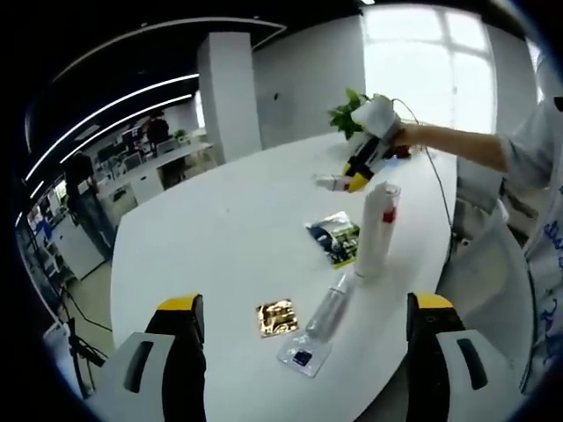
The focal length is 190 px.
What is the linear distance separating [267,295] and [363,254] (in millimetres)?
183

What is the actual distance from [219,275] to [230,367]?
19.9cm

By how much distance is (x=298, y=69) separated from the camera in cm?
226.2

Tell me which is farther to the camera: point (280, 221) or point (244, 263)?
point (280, 221)

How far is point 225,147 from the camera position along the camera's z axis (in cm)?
243.6

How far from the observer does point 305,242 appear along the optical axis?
1.396 ft

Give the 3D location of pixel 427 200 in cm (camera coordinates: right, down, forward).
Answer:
(43.1, -5.4, 52.4)

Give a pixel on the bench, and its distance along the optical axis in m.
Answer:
[210, 255], 0.409 m

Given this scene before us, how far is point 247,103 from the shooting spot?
93.08 inches

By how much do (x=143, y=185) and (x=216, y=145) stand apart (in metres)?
1.29

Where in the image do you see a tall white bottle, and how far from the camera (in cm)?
[374, 229], 23.9 cm

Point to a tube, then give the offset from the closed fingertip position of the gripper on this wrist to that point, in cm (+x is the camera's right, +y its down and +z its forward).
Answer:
(331, 306), offset (4.9, 8.5, 13.3)

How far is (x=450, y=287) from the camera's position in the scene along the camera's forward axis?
0.839 ft

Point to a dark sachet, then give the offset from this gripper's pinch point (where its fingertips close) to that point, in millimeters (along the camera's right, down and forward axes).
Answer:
[334, 237], offset (81, -3, 296)

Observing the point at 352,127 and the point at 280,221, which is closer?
the point at 280,221

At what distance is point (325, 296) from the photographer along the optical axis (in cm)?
27.7

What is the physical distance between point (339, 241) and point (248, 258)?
8.07 inches

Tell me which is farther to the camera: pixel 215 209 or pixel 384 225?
pixel 215 209

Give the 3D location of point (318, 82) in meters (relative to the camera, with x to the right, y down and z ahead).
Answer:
(0.257, -1.977, 2.212)

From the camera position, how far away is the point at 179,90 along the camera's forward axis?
11.276ft

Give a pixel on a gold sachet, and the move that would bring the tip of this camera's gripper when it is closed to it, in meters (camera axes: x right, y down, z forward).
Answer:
(276, 317), offset (-0.037, 0.116, 0.150)

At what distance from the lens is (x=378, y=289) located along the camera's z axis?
0.977 ft
